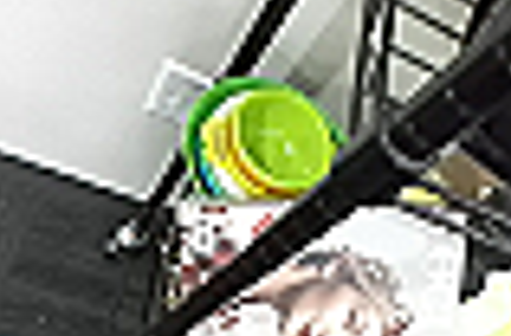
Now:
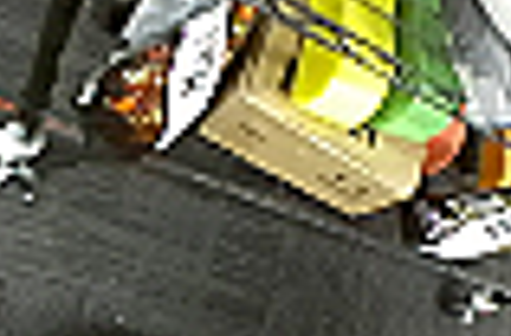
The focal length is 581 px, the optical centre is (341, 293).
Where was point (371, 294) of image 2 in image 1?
out of view
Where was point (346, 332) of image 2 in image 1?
out of view
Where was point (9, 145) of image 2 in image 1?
out of view
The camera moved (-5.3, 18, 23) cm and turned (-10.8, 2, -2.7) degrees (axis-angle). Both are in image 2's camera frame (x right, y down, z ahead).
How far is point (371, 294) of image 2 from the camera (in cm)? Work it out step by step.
Match in image 1: out of view, so can't triangulate
Depth by eye ≈ 117.6 cm
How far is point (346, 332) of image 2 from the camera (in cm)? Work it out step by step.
Match in image 1: out of view, so can't triangulate
Depth by eye ≈ 113.2 cm
